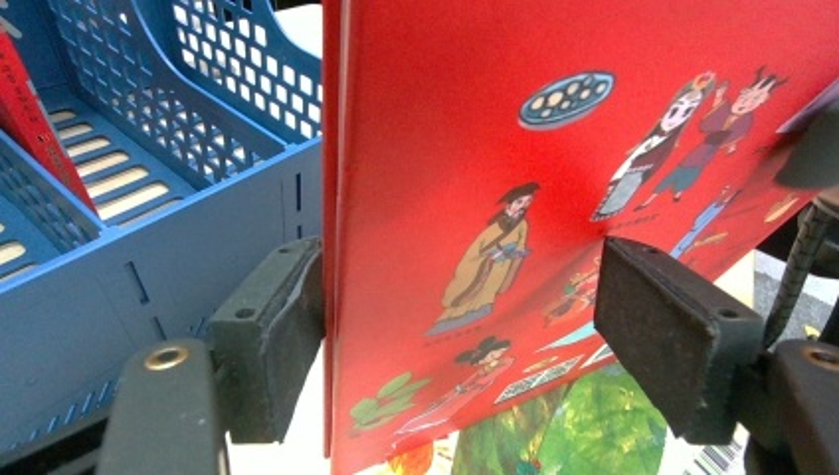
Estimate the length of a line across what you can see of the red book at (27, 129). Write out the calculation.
Physical span: about 1.5 cm
Opposite edges: (12, 137), (46, 120)
Apparent span = sqrt((46 - 12)^2 + (137 - 120)^2) = 38 px
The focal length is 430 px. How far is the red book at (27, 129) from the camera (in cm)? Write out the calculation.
Depth = focal length * physical span / apparent span = 430 * 1.5 / 38 = 17.0 cm
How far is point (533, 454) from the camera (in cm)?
19.8
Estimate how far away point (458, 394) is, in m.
0.167
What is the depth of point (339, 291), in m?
0.077
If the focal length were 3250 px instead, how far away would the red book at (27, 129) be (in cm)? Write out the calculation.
Depth = focal length * physical span / apparent span = 3250 * 1.5 / 38 = 128.3 cm
